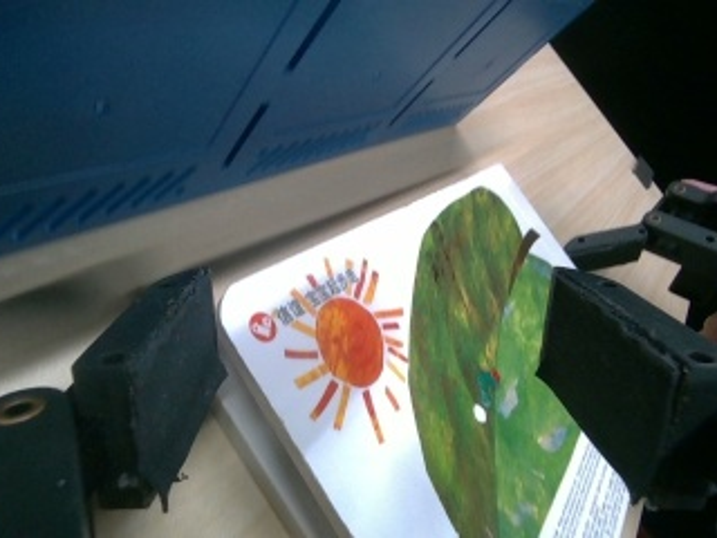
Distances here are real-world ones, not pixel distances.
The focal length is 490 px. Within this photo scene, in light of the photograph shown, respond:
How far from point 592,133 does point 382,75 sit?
0.35 metres

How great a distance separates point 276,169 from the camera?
163 mm

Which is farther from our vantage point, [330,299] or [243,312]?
[330,299]

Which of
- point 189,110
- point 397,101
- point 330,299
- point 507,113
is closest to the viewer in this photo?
point 189,110

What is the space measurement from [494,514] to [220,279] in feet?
0.33

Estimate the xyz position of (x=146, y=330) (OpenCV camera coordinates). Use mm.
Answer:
(-30, 9, 67)

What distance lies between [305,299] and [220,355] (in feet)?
0.08

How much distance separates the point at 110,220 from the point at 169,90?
48 mm

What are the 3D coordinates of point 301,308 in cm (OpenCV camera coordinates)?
(-1.3, 0.9, 11.2)

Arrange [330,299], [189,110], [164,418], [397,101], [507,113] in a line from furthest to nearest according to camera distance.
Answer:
1. [507,113]
2. [397,101]
3. [330,299]
4. [189,110]
5. [164,418]

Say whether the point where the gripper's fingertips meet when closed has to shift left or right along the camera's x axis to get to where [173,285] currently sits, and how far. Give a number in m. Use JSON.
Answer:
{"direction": "left", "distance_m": 0.036}

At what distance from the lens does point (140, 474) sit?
61mm

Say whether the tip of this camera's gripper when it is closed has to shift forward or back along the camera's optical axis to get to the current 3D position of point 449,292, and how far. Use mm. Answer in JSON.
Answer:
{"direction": "forward", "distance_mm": 52}

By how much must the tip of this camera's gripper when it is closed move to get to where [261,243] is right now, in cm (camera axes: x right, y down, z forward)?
(-3.5, -1.5, 3.6)

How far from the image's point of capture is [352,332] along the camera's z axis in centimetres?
12.2

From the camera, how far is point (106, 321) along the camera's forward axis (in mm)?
110

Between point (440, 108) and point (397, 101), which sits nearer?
point (397, 101)

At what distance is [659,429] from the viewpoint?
0.224 ft

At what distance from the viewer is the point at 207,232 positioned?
13.9cm

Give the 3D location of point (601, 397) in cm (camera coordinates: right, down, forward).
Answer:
(4.0, 2.1, 8.1)

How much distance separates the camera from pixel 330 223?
173 millimetres

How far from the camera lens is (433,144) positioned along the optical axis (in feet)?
0.81

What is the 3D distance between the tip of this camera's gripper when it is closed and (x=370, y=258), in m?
0.03

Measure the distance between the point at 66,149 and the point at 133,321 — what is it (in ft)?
0.12

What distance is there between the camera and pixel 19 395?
59 millimetres

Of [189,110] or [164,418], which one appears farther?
[189,110]

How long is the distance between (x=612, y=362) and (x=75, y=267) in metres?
0.11
